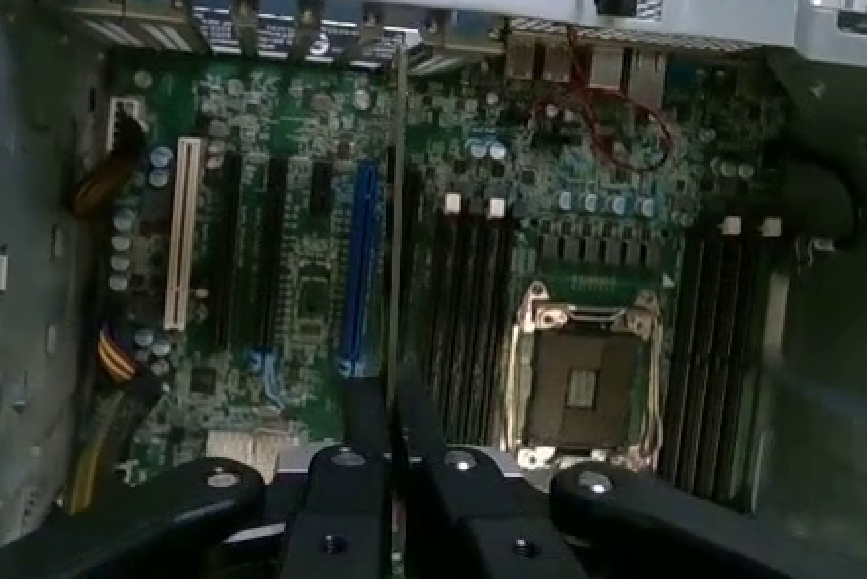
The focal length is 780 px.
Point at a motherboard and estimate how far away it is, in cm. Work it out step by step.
Position in the image: (487, 220)
Edge pixels: (105, 268), (685, 255)
Span in pixels = sqrt((685 - 105)**2 + (268 - 255)**2) = 580 px
Actual span ~ 27.8 cm
Distance from the camera = focal length * actual span / span in pixels = 780 * 27.8 / 580 = 37.4 cm
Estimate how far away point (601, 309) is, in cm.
37.2
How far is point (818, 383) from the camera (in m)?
0.351
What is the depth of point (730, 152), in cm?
37.7
